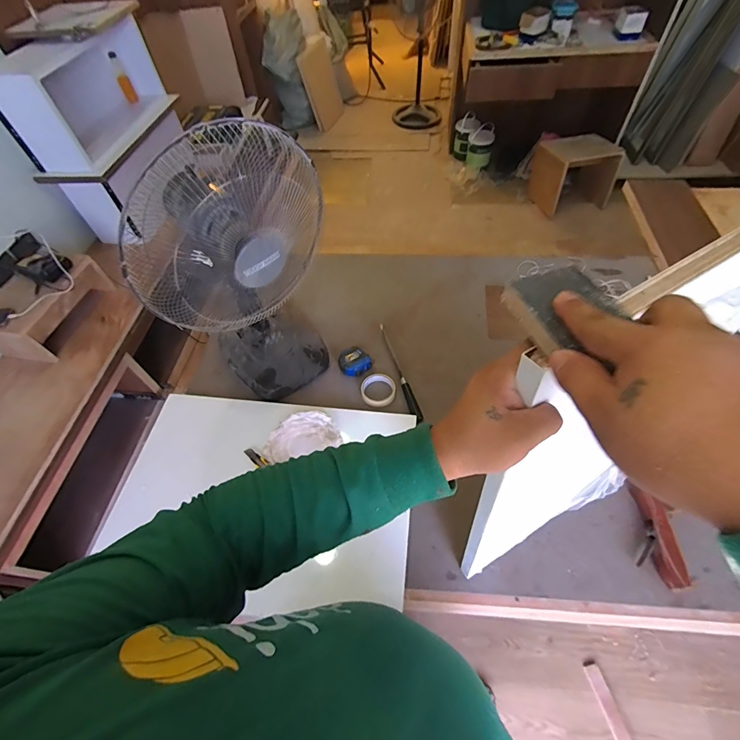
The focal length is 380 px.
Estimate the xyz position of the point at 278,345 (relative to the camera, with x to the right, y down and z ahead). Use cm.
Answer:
(-24.7, -6.7, 102.7)

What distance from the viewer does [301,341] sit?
1.04 metres

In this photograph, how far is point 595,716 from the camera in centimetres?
101.3

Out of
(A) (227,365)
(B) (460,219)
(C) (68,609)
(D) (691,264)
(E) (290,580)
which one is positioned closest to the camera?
(C) (68,609)

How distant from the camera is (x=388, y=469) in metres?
0.32

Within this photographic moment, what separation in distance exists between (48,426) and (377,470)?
1.40 meters

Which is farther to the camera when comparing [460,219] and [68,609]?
[460,219]

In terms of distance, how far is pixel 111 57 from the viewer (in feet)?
5.04

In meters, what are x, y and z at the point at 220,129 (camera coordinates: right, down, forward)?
(-0.226, -0.364, 0.575)

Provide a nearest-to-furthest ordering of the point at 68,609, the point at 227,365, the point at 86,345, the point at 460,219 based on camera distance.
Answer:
the point at 68,609, the point at 227,365, the point at 86,345, the point at 460,219

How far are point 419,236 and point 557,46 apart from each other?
1.06 meters

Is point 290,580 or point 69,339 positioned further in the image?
point 69,339

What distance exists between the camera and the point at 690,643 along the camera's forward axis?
41.89 inches

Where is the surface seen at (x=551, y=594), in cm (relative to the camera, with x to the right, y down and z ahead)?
(34.1, 42.1, 71.3)

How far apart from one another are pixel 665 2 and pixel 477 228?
1138 millimetres

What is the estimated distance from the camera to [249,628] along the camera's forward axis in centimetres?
26.1

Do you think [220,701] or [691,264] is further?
[691,264]

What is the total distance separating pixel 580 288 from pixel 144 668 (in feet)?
1.17

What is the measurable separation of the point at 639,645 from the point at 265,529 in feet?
4.38

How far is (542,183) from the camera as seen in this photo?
2118mm

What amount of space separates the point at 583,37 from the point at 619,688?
8.479 ft

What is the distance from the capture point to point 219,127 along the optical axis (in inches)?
22.51

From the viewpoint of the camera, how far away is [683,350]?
17.1cm
